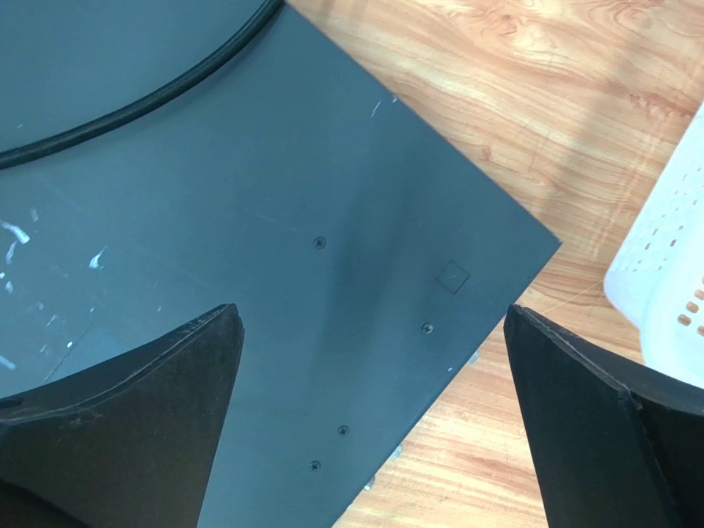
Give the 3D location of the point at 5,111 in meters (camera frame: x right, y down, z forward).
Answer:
(-0.158, -0.070, 0.222)

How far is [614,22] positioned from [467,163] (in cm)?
14.5

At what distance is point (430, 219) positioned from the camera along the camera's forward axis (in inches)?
9.28

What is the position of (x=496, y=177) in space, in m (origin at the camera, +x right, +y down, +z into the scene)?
(0.088, -0.052, 0.281)

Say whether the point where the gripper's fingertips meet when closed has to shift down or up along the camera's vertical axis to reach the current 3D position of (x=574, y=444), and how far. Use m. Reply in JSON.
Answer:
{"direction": "down", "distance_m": 0.021}

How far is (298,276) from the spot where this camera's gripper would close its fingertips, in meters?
0.093

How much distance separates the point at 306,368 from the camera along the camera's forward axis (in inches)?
9.45

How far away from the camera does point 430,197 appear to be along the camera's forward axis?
235 mm

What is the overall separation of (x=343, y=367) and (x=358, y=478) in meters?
0.060

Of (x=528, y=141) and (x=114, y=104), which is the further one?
(x=528, y=141)

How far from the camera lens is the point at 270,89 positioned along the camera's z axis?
0.746ft

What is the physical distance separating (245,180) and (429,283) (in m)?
0.104

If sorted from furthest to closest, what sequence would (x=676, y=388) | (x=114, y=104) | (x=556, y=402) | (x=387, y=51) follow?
1. (x=387, y=51)
2. (x=114, y=104)
3. (x=556, y=402)
4. (x=676, y=388)

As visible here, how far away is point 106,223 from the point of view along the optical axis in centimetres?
22.9

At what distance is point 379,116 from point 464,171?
0.050 metres

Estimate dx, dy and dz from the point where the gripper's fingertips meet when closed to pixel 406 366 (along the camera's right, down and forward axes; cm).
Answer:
(2.2, 3.6, 9.2)

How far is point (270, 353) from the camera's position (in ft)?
0.783

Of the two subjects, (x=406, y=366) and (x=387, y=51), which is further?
(x=387, y=51)

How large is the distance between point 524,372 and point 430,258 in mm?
112

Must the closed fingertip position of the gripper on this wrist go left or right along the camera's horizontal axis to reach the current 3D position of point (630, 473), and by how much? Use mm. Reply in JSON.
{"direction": "right", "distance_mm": 39}

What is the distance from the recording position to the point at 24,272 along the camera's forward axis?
0.753 ft

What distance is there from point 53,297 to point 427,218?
0.605 ft

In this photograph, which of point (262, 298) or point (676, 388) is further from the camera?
point (262, 298)

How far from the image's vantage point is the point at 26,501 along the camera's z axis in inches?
2.51

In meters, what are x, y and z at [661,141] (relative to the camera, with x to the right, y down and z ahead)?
(0.193, -0.077, 0.284)

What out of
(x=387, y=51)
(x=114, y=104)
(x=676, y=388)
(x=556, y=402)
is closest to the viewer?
(x=676, y=388)

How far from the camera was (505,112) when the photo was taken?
27.7 centimetres
